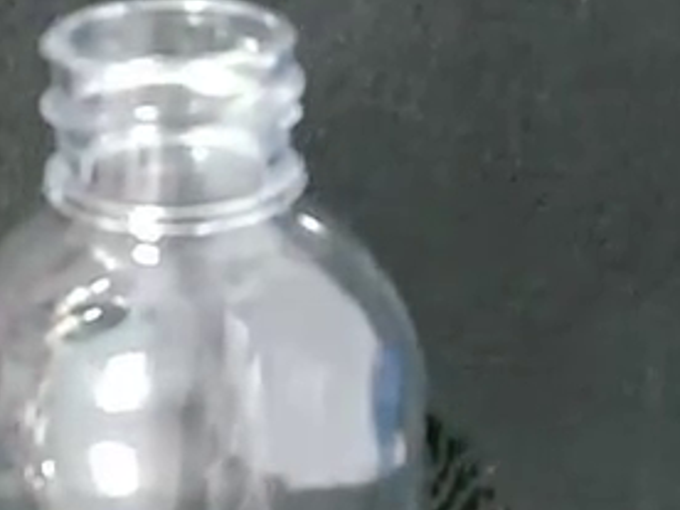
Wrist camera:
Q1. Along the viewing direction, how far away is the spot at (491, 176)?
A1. about 0.19 meters

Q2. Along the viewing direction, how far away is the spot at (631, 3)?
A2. about 0.19 meters

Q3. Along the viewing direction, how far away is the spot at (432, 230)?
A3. about 0.19 meters

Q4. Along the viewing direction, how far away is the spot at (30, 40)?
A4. about 0.17 meters

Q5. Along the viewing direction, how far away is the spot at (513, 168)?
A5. about 0.19 meters

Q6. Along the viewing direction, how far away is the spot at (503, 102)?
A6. about 0.19 meters

